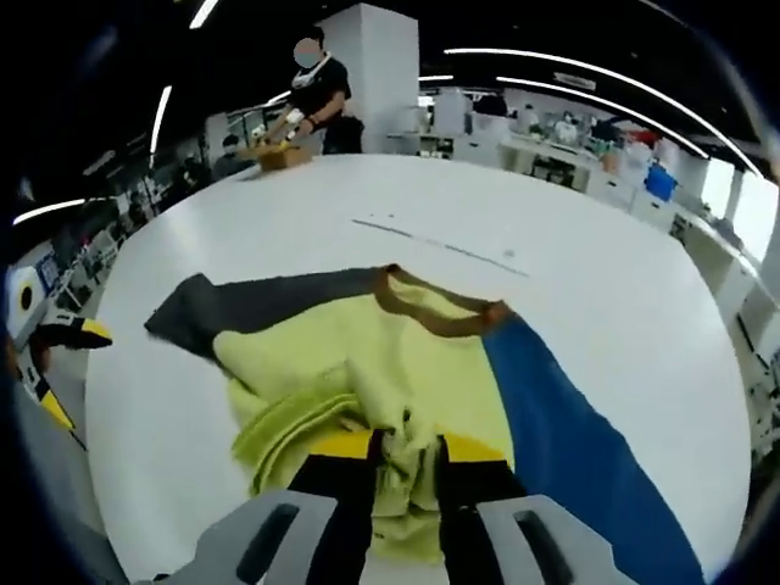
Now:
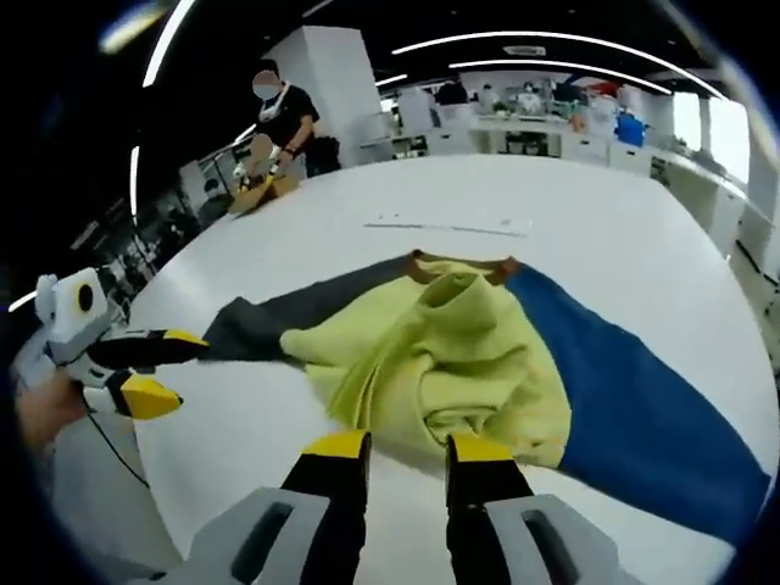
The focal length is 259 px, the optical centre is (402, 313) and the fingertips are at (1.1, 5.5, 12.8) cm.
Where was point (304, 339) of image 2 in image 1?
[235, 348]
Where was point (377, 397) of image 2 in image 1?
[282, 458]
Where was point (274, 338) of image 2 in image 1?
[212, 335]
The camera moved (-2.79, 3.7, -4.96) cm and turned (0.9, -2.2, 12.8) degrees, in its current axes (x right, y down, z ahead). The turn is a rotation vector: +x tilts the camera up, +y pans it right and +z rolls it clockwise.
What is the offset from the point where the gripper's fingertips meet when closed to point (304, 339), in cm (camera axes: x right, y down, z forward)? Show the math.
In image 1: (235, 348)
Lens distortion: too large to triangulate
Estimated depth ≈ 24.9 cm
Right of the camera ≈ -10.1 cm
Down from the camera ≈ 2.7 cm
From the fingertips = (right, down, depth) − fingertips = (-10.1, 2.7, 24.9) − (1.1, 5.5, 12.8) = (-11.2, -2.8, 12.1) cm
If I closed now, would that point be between the fingertips? no
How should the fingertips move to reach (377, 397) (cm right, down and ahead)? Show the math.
In image 1: (282, 458)
Lens distortion: too large to triangulate
Estimated depth ≈ 16.4 cm
Right of the camera ≈ -1.7 cm
Down from the camera ≈ 5.6 cm
From the fingertips = (right, down, depth) − fingertips = (-1.7, 5.6, 16.4) − (1.1, 5.5, 12.8) = (-2.8, 0.1, 3.6) cm
If I closed now, would that point be between the fingertips? no
